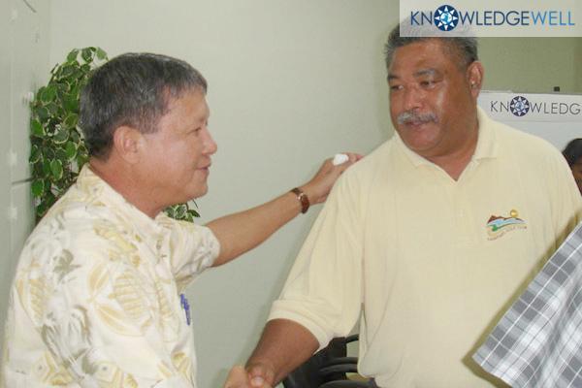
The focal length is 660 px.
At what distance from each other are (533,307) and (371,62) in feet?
13.6

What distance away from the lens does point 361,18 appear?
15.7 ft

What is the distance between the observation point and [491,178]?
1.98m

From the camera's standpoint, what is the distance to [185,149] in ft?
4.89

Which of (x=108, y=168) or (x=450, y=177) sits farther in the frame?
(x=450, y=177)

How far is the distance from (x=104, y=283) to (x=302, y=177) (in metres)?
3.62

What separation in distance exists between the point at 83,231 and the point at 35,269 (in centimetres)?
11

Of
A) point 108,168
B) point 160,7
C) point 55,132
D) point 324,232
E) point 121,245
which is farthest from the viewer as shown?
point 160,7

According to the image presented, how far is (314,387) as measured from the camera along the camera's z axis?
2.51 metres

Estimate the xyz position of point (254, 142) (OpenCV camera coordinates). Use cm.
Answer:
(-25, -36, 459)

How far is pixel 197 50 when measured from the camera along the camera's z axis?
443 cm

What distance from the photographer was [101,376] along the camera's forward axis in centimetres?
111

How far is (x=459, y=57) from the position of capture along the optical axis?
2072 mm

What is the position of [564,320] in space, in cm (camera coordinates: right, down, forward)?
(34, 16, 83)

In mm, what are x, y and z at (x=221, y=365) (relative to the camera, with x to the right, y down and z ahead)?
(-477, 1178, 4566)

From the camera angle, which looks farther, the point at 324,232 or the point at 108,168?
the point at 324,232

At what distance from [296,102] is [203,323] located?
1664 mm

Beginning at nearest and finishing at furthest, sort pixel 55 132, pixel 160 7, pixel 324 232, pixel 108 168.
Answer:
1. pixel 108 168
2. pixel 324 232
3. pixel 55 132
4. pixel 160 7

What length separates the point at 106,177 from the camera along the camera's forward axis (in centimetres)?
144

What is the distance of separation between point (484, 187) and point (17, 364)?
4.45ft

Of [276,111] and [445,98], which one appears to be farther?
[276,111]

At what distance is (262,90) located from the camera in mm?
4590

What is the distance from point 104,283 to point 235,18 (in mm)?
3641
